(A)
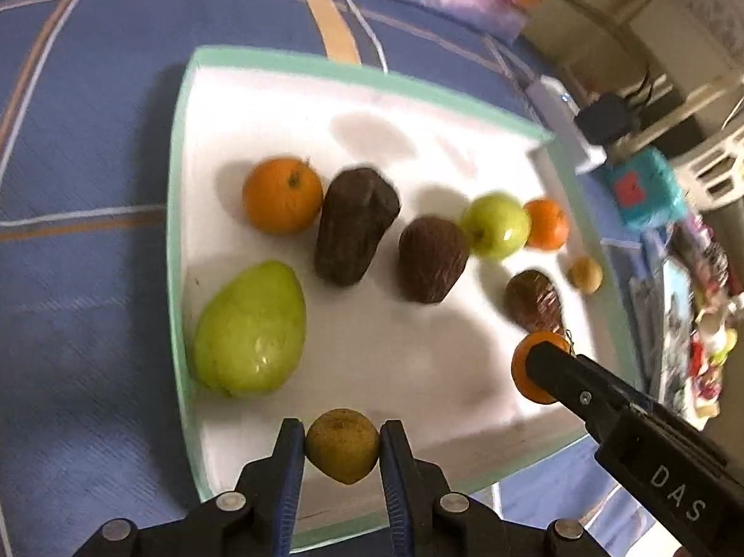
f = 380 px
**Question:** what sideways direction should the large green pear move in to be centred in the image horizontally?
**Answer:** right

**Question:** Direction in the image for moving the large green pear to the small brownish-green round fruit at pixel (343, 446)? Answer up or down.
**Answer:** down

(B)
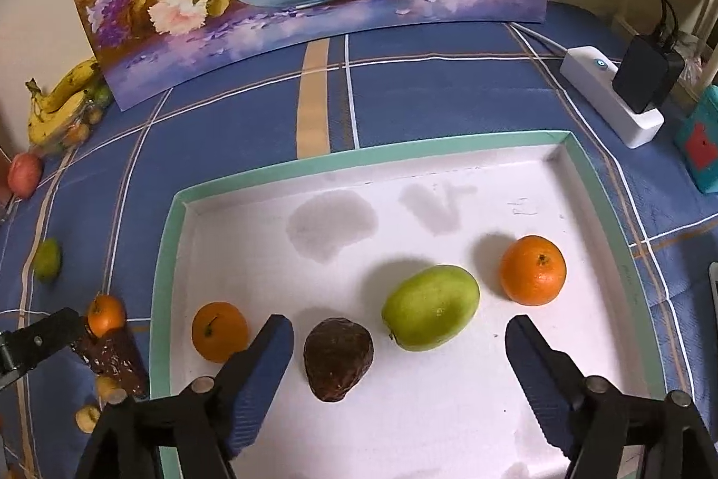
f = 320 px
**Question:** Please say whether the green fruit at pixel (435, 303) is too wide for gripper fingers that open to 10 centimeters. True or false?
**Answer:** false

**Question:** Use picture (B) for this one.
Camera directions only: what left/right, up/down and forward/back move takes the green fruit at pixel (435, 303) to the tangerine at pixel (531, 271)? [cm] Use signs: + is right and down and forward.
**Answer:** 5.1, -1.2, 0.9

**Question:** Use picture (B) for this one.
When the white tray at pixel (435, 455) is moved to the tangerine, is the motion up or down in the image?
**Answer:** up

